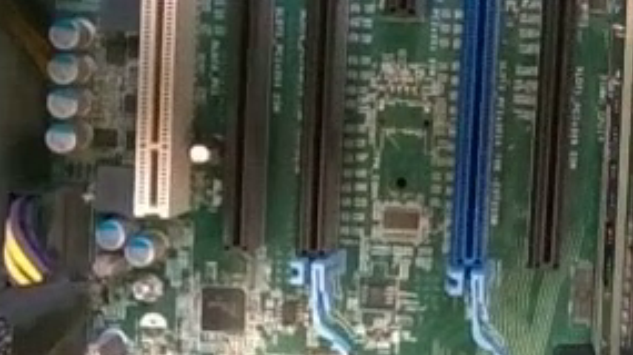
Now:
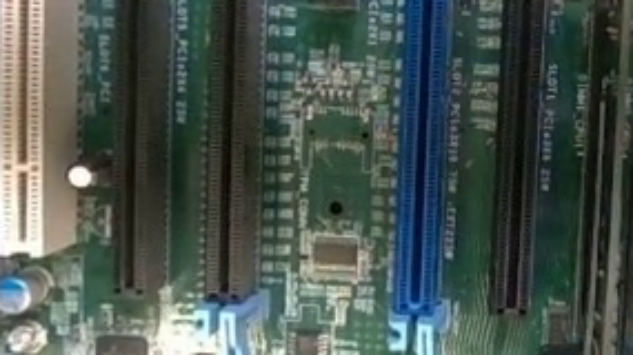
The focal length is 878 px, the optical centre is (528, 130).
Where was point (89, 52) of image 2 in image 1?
[203, 54]
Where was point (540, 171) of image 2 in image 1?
[570, 153]
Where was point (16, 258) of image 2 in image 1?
[144, 221]
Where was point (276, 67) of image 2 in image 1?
[355, 68]
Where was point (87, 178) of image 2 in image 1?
[205, 155]
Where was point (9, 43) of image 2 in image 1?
[148, 46]
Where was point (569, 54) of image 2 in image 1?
[593, 58]
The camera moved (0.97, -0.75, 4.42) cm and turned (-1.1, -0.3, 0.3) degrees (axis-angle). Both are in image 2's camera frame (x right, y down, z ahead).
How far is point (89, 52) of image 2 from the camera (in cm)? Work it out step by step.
Match in image 1: (203, 54)
Lens distortion: small
With the camera's turn undone = (203, 54) rotated by (1.1, 0.3, -0.3) degrees = (207, 39)
Shift in x = 207 − 89 = 118 px
Pixels from centre = 207 − 528 = -321 px
Depth = (focal length × move right − pixels from centre × move ahead) ÷ shift = (878 × 0.97 − (-321) × 4.42) ÷ 118 = (851.66 − (-1418.82)) ÷ 118 = 2270.48 ÷ 118 = 19.2 cm
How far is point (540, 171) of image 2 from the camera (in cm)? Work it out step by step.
Match in image 1: (570, 153)
Lens distortion: small
With the camera's turn undone = (570, 153) rotated by (1.1, 0.3, -0.3) degrees = (575, 136)
Shift in x = 575 − 540 = 35 px
Pixels from centre = 575 − 528 = 47 px
Depth = (focal length × move right − pixels from centre × move ahead) ÷ shift = (878 × 0.97 − 47 × 4.42) ÷ 35 = (851.66 − 207.74) ÷ 35 = 643.92 ÷ 35 = 18.4 cm
